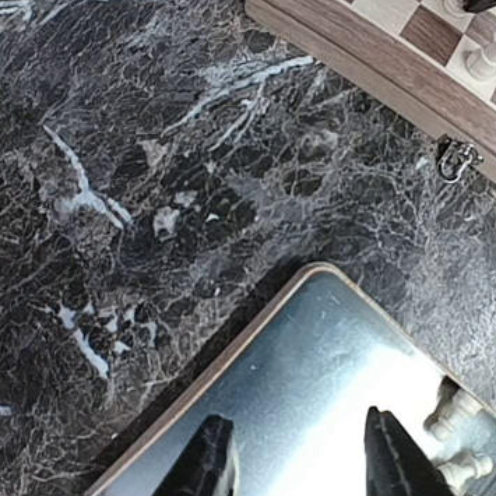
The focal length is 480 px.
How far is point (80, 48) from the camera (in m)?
0.242
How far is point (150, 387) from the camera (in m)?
0.201
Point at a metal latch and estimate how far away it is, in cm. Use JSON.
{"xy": [457, 159], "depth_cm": 25.4}
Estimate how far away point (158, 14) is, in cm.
25.5
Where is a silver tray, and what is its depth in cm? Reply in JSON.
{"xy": [302, 387], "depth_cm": 21.0}
